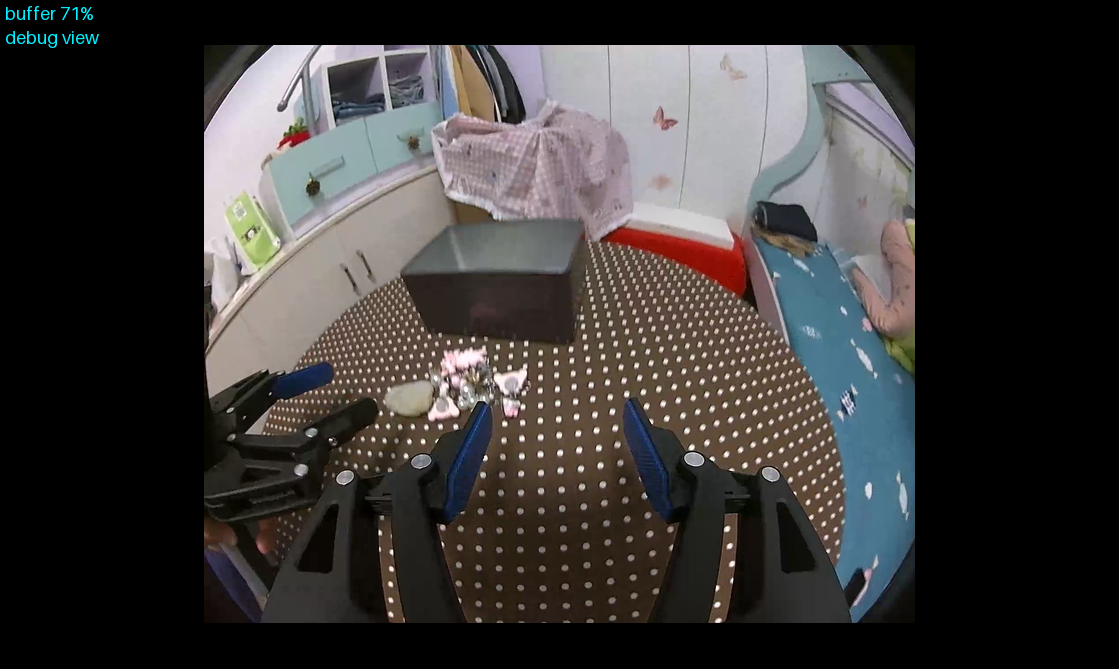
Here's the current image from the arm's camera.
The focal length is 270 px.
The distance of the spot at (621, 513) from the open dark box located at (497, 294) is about 0.16 m.
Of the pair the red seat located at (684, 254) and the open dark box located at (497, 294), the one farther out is the red seat.
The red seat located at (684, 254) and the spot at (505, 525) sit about 1.25 m from each other.
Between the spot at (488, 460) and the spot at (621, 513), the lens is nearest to the spot at (621, 513).
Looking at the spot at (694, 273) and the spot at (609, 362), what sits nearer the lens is the spot at (609, 362).
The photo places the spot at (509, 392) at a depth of 0.18 m.
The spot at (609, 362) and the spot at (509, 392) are 0.08 m apart.
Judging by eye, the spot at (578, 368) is 0.20 m from the camera.
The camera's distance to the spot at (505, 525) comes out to 0.13 m.
